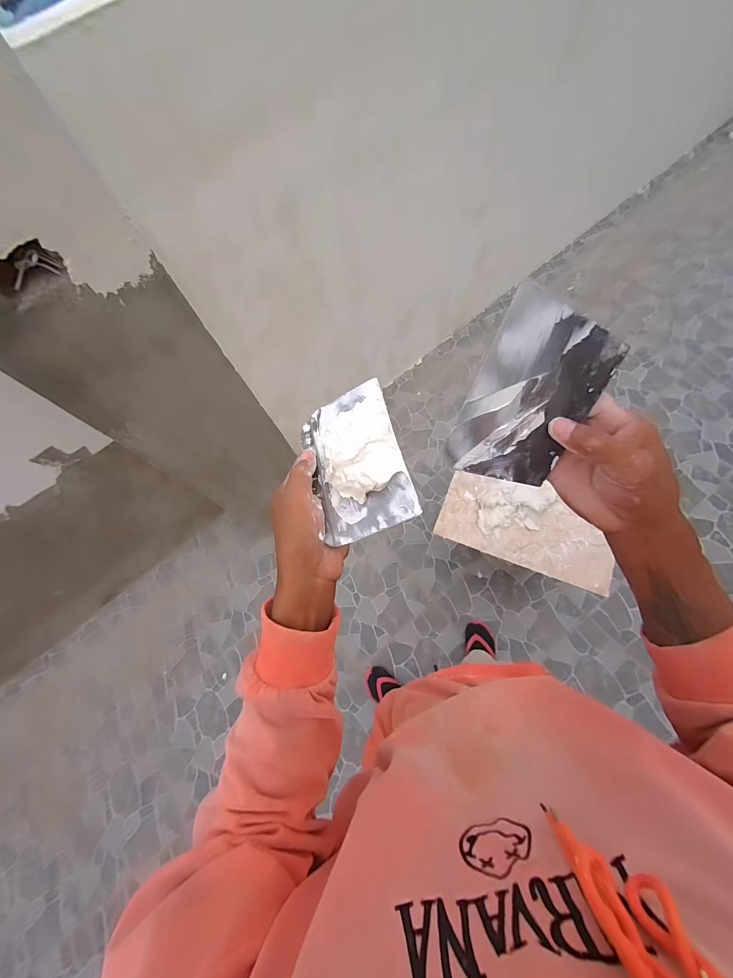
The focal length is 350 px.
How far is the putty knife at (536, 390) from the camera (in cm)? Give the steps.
Edges: (575, 310), (472, 474)
True size parallel to the image plane ~ 14.9 cm
Apparent size = sqrt((575 - 472)**2 + (474 - 310)**2) = 194 px
Distance from the camera = focal length * true size / apparent size = 350 * 14.9 / 194 = 26.9 cm
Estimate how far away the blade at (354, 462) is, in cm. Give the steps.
Edges: (337, 398), (382, 531)
True size parallel to the image plane ~ 12.3 cm
Apparent size = sqrt((382 - 337)**2 + (531 - 398)**2) = 140 px
Distance from the camera = focal length * true size / apparent size = 350 * 12.3 / 140 = 30.8 cm
